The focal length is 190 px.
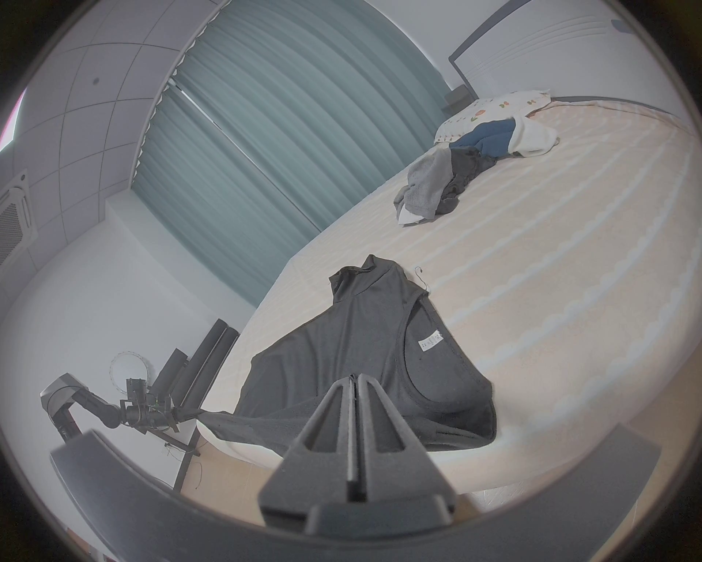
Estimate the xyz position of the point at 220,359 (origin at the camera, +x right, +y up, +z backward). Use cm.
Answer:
(-150.1, -90.4, -182.7)

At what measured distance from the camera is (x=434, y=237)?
1.250 feet

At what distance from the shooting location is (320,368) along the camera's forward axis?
0.34 m

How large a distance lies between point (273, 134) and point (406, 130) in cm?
114.2

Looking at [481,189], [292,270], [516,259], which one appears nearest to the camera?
[516,259]

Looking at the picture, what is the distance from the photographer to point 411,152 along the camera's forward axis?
136.4 centimetres

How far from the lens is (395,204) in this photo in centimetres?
59.1

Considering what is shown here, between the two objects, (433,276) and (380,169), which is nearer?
(433,276)

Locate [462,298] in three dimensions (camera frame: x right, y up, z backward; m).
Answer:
(0.155, -0.024, -0.239)

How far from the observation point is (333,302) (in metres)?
0.47

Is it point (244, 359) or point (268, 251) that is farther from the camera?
point (268, 251)

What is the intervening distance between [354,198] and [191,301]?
2.28m

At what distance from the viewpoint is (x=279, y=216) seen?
1813 mm

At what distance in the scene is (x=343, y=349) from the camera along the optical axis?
33.2 centimetres

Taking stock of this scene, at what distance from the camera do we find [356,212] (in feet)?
3.80

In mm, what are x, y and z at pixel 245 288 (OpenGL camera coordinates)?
(-1482, -106, -2451)

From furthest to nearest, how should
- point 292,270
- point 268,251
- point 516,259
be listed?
point 268,251 → point 292,270 → point 516,259

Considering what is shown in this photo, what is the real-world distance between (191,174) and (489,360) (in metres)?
2.62

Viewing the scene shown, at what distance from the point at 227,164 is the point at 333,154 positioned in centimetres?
107.7

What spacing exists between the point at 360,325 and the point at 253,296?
8.553ft

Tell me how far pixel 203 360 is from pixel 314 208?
206.6 centimetres

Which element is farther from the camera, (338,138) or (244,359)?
(338,138)

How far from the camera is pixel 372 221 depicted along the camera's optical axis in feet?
2.53
